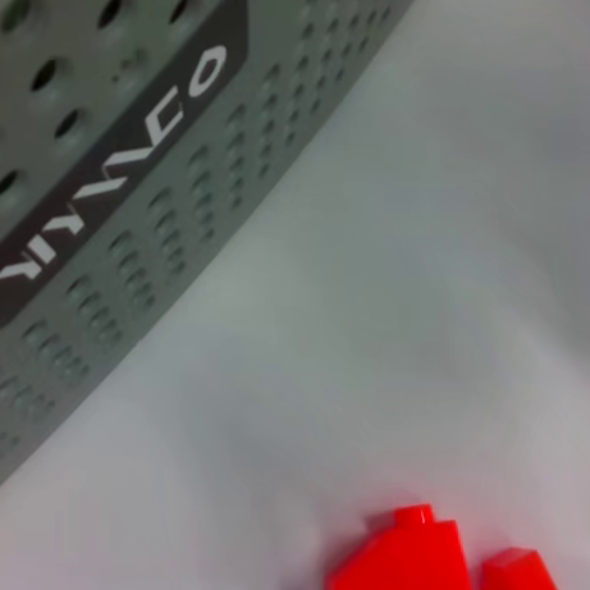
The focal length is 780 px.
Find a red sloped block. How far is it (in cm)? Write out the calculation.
Pixel: (517, 568)
Edge pixels: (483, 569), (545, 569)
Size in pixels = 545 - 483 = 62 px
Physical size ≈ 1.5 cm
Distance from the camera = focal length × physical size / size in pixels = 780 × 1.5 / 62 = 18.9 cm
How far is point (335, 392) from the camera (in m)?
0.205
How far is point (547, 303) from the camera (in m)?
0.211
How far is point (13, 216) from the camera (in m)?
0.096
